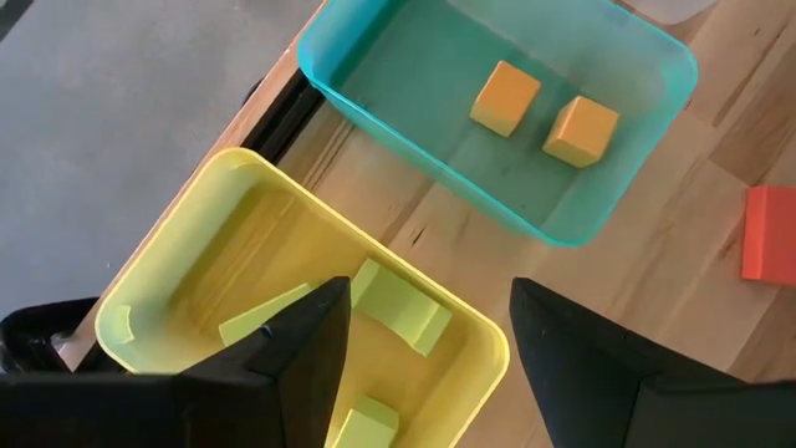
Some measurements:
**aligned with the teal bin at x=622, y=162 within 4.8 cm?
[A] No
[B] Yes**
A

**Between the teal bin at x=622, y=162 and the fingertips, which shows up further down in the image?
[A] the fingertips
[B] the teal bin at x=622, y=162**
A

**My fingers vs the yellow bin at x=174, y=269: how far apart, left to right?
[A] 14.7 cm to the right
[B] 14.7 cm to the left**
B

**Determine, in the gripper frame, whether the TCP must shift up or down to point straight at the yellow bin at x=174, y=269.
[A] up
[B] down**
B

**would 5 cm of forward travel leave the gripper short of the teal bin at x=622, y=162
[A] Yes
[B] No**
A

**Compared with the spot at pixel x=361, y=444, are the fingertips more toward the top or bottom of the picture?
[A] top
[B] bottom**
A

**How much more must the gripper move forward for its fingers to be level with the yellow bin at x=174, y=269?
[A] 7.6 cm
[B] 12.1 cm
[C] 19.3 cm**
B

